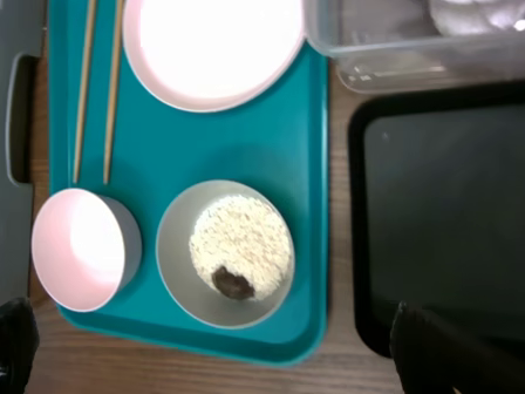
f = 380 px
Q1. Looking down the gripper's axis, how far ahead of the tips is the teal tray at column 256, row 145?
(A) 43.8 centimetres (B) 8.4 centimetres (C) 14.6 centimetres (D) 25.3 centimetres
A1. (D)

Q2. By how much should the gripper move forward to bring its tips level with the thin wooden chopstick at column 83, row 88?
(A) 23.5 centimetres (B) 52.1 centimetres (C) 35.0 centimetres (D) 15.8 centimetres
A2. (C)

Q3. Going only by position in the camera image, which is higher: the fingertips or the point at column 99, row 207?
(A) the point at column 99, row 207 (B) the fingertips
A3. (A)

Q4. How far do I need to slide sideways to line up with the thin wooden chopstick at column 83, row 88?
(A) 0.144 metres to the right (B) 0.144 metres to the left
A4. (B)

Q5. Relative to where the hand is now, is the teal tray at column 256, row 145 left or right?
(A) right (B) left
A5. (A)

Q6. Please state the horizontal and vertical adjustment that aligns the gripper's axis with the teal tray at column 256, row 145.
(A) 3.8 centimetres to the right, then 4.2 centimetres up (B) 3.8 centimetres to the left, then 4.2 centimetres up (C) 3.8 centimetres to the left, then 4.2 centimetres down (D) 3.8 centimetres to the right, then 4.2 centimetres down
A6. (D)

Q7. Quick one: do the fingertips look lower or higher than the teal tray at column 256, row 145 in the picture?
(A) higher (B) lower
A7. (B)

